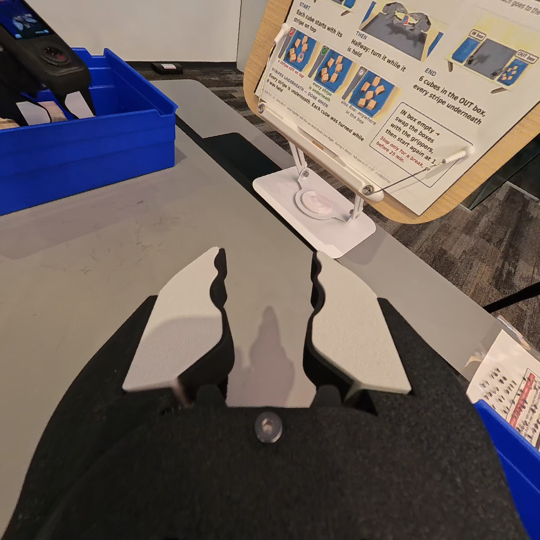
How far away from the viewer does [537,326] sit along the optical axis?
4.750 ft

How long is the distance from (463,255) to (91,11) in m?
3.516

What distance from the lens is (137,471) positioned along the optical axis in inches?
1.66

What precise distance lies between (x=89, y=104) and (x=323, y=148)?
33.8 centimetres

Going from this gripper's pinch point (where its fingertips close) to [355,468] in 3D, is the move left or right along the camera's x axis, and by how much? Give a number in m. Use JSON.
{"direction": "right", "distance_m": 0.017}

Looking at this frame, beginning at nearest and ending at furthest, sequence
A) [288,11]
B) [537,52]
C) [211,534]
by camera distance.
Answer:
[211,534]
[537,52]
[288,11]

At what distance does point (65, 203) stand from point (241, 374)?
34.0 centimetres

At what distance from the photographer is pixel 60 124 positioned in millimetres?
259

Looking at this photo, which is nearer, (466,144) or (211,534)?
(211,534)

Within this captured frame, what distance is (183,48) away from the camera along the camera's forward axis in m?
2.419

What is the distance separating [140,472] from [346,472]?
0.038 m

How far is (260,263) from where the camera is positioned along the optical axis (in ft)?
1.120

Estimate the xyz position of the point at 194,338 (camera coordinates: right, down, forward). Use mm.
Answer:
(-24, 22, 72)

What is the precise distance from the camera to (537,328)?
144.1 cm

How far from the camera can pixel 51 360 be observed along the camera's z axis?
220 millimetres

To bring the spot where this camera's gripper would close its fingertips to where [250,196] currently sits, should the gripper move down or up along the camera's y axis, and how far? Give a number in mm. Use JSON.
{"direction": "up", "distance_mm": 127}

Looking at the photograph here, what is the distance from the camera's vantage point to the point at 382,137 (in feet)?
0.823

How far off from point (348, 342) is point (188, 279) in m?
0.069

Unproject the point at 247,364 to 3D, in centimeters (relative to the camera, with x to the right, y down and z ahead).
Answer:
(-2.5, 10.8, 25.8)

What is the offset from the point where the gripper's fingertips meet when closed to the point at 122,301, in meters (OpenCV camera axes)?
(-0.172, 0.047, 0.122)

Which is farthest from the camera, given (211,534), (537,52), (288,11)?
(288,11)

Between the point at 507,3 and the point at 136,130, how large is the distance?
405 millimetres

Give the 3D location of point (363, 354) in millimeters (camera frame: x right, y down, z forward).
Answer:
(29, 26, 69)

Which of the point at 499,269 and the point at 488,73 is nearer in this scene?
the point at 488,73

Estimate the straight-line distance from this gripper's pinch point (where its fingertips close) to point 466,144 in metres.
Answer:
0.229

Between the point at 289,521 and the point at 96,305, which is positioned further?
the point at 96,305

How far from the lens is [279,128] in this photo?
0.302m
